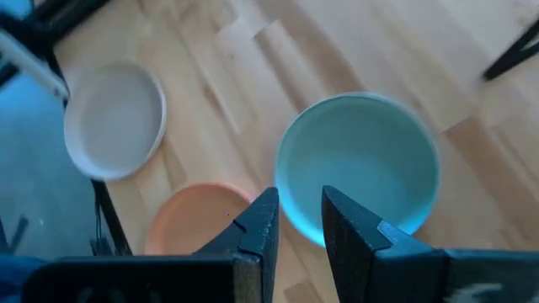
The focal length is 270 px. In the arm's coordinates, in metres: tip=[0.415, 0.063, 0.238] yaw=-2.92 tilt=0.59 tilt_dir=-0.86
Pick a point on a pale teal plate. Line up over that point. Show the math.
Pale teal plate: pixel (358, 147)
Spot straight below the gripper: (342, 195)
Gap right in the image ≈ 0.021 m
Gap up in the image ≈ 0.059 m
Image right, in the arm's axes = (cos(yaw), sin(yaw)) = (cos(-2.92), sin(-2.92)) = (-0.976, -0.220)
Image up, in the arm's axes = (-sin(yaw), cos(yaw)) = (0.220, -0.976)
Move = gap right * image right + gap up * image up = 0.021 * (-0.976, -0.220) + 0.059 * (0.220, -0.976) = (-0.008, -0.062) m
Goal = tip + move = (0.415, 0.063) + (-0.008, -0.062) = (0.407, 0.001) m
Length of the move = sqrt((-0.008)^2 + (-0.062)^2) = 0.063 m
Lined up before the move (within 0.02 m)? 0.063 >= 0.02, so no
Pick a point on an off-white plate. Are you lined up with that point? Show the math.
Off-white plate: pixel (116, 106)
Spot straight below the gripper: (342, 195)
Gap right in the image ≈ -0.352 m
Gap up in the image ≈ 0.144 m
Image right, in the arm's axes = (cos(yaw), sin(yaw)) = (cos(-2.92), sin(-2.92)) = (-0.976, -0.220)
Image up, in the arm's axes = (-sin(yaw), cos(yaw)) = (0.220, -0.976)
Move = gap right * image right + gap up * image up = -0.352 * (-0.976, -0.220) + 0.144 * (0.220, -0.976) = (0.375, -0.063) m
Goal = tip + move = (0.415, 0.063) + (0.375, -0.063) = (0.790, 0.000) m
Length of the move = sqrt(0.375^2 + (-0.063)^2) = 0.380 m
Lined up (within 0.02 m)? 0.380 >= 0.02, so no
